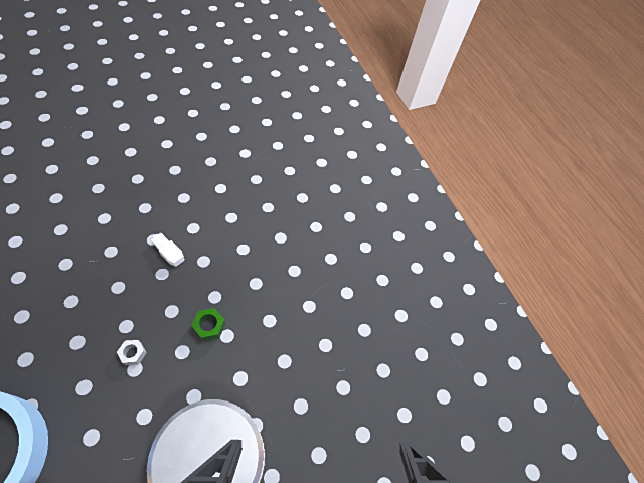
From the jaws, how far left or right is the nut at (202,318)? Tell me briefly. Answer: Looks like 11.2 cm to the left.
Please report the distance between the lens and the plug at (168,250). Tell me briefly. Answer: The plug at (168,250) sits about 40.9 cm away.
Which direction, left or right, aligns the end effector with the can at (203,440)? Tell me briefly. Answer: Left, judging by the image.
